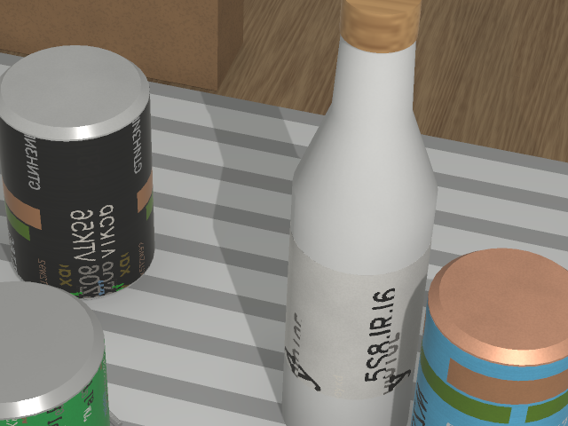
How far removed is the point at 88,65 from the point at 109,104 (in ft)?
0.110

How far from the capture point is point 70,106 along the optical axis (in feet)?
2.291

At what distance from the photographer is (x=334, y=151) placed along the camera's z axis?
1.935 feet

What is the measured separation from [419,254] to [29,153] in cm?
19.6

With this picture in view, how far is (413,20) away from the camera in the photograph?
1.819ft

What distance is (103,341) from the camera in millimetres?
590

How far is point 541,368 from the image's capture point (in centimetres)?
57.5

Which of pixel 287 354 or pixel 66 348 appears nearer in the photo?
pixel 66 348

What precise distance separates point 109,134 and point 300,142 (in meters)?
0.192

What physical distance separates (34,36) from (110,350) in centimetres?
161.9

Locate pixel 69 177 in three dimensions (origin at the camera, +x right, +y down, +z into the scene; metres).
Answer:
(-0.100, -0.017, 0.700)

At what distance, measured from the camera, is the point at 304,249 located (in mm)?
618

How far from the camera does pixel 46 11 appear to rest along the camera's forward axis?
2252 mm

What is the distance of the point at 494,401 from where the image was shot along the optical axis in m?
0.586

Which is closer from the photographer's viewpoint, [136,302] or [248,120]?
[136,302]

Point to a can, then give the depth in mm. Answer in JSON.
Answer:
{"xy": [77, 169], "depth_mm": 698}

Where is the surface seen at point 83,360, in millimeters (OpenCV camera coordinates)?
(-77, 57, 577)

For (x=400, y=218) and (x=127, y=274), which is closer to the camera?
(x=400, y=218)
